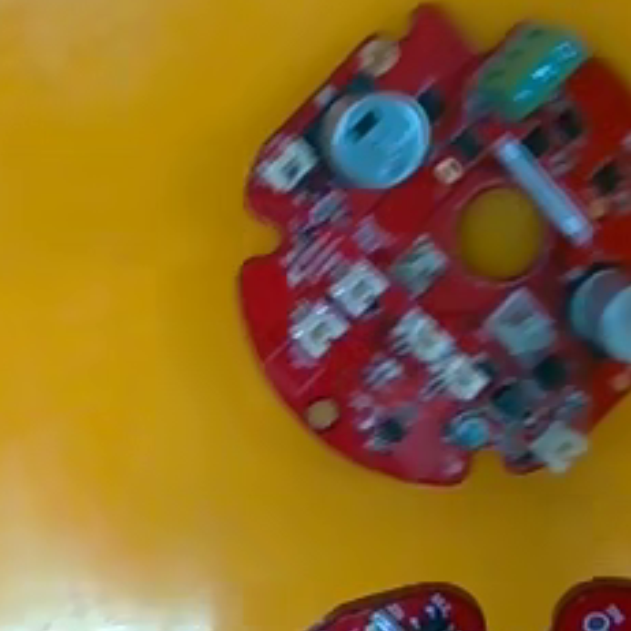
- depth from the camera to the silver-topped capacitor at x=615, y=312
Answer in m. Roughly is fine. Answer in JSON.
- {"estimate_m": 0.20}
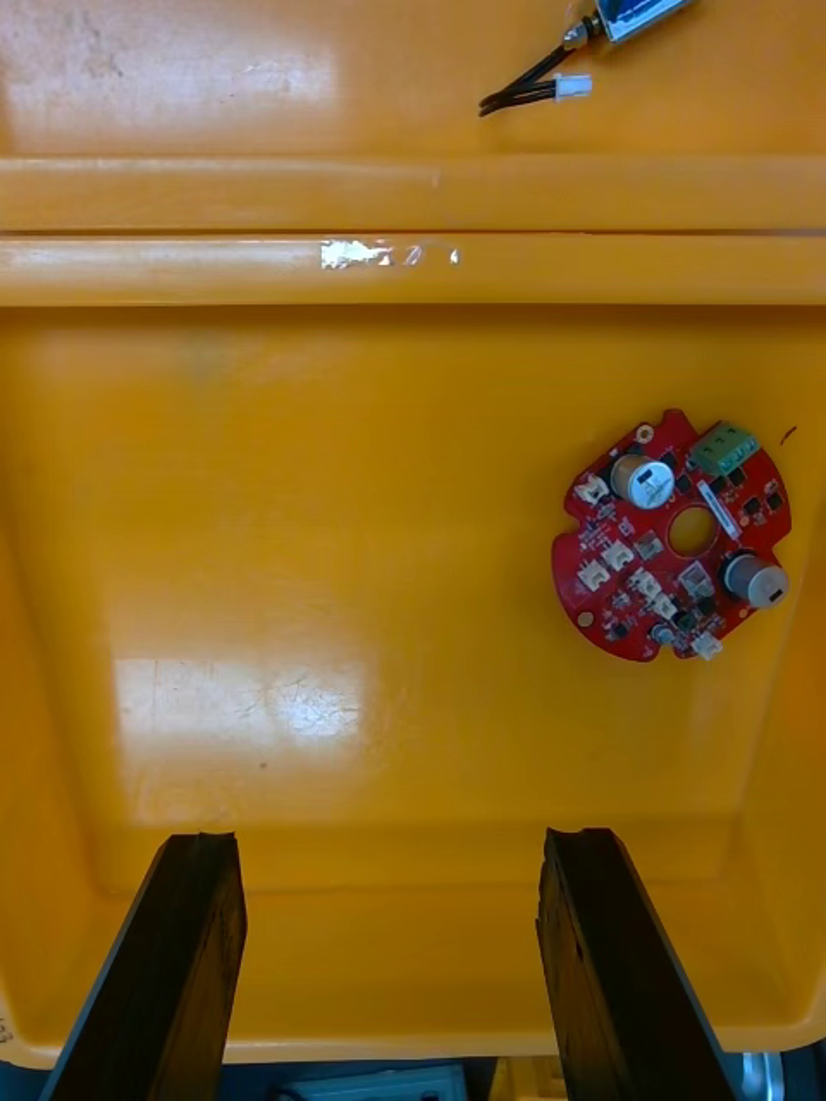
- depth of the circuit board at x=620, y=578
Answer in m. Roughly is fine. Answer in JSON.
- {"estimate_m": 0.24}
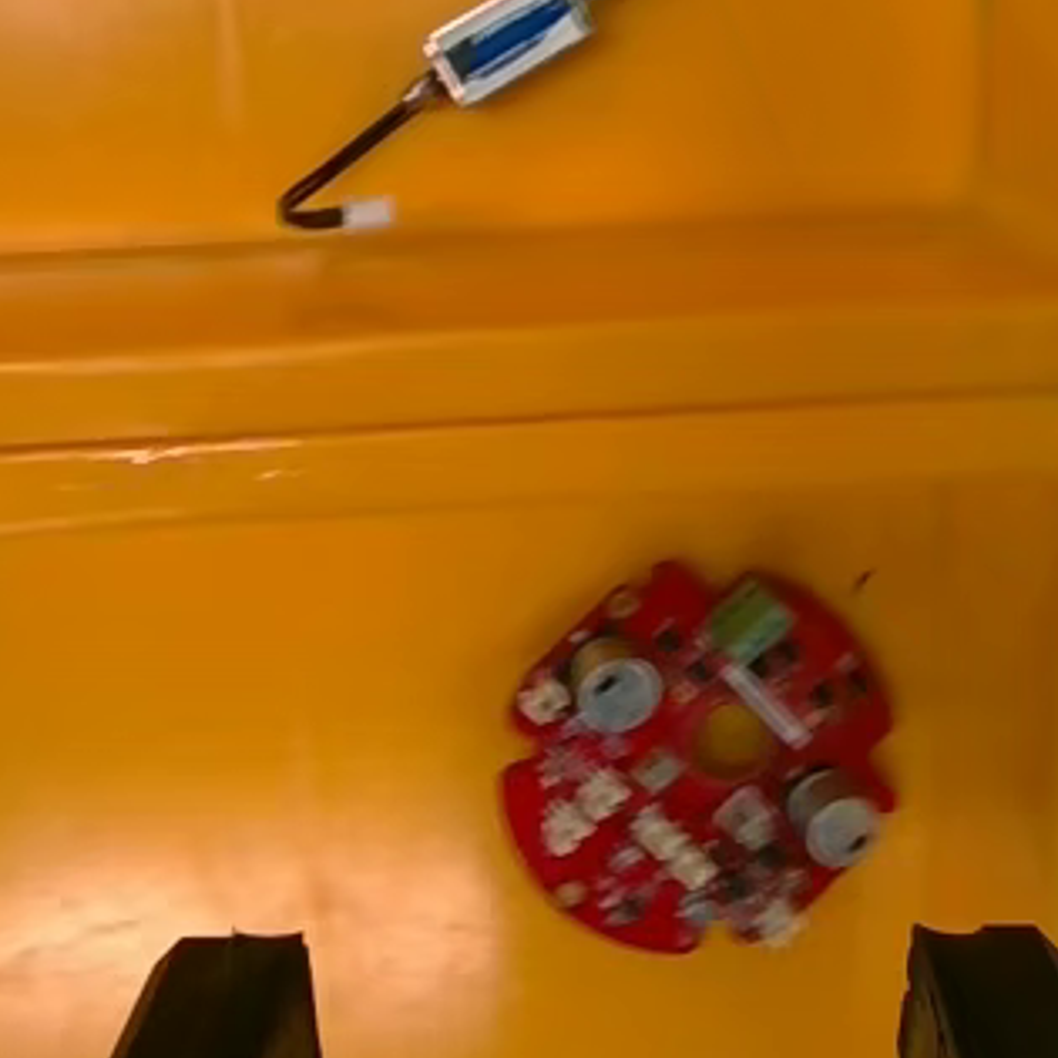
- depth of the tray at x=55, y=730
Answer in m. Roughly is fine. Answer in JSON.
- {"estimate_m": 0.30}
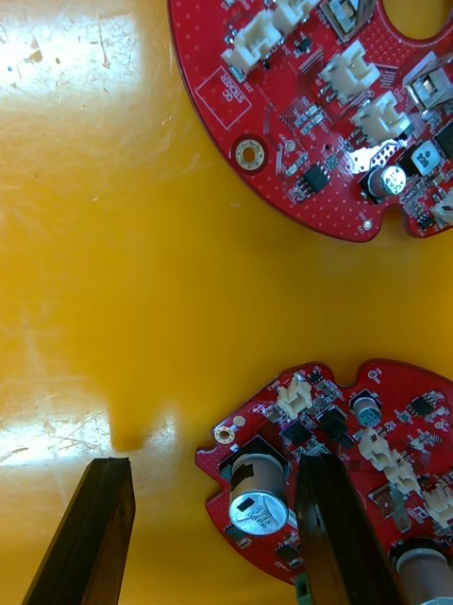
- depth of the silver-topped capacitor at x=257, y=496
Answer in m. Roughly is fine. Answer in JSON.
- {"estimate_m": 0.10}
